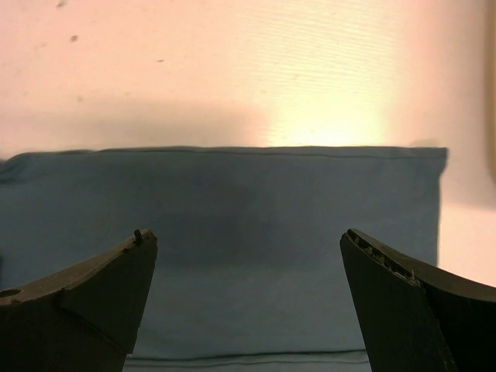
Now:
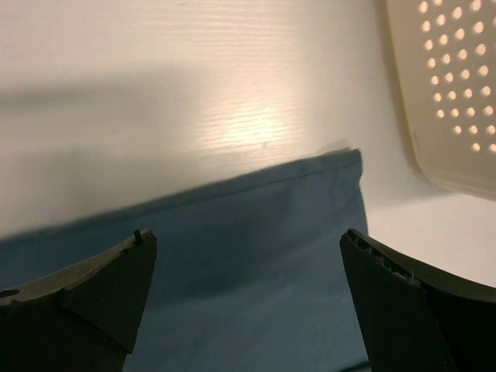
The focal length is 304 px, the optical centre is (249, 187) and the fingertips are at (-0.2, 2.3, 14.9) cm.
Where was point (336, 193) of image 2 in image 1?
[418, 181]
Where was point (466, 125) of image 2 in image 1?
out of view
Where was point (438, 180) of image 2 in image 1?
out of view
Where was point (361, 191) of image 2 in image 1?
[441, 185]
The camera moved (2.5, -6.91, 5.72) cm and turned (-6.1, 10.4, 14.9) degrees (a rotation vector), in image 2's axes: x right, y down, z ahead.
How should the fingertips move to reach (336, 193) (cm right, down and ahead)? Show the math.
In image 1: (418, 181)
Lens distortion: small
Without the rotation = (418, 181) rotated by (6.1, -10.4, -14.9) degrees = (343, 117)
Disparity in y = 117 - 193 = -76 px
Pixels from centre = 117 - 187 = -70 px
Depth = (focal length * move down - pixels from centre * move ahead) / disparity = (304 * (-6.91) - (-70) * 5.72) / (-76) = (-2100.64 - (-400.4)) / (-76) = -1700.24 / (-76) = 22.4 cm
Right of the camera = (x - centre x) * depth / focal length = (336 - 249) * 22.4 / 304 = 6.4 cm
Down from the camera = (y - centre y) * depth / focal length = (193 - 187) * 22.4 / 304 = 0.4 cm
From the fingertips = (right, down, depth) - fingertips = (6.4, 0.4, 22.4) - (-0.2, 2.3, 14.9) = (6.6, -1.9, 7.5) cm
Between the fingers? no
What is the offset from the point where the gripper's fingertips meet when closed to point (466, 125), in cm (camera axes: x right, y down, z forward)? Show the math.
In image 1: out of view, so can't triangulate
Estimated depth ~ 16.0 cm
Right of the camera ~ 11.7 cm
Down from the camera ~ -3.3 cm
From the fingertips = (right, down, depth) - fingertips = (11.7, -3.3, 16.0) - (-0.2, 2.3, 14.9) = (11.9, -5.6, 1.1) cm
Between the fingers? no
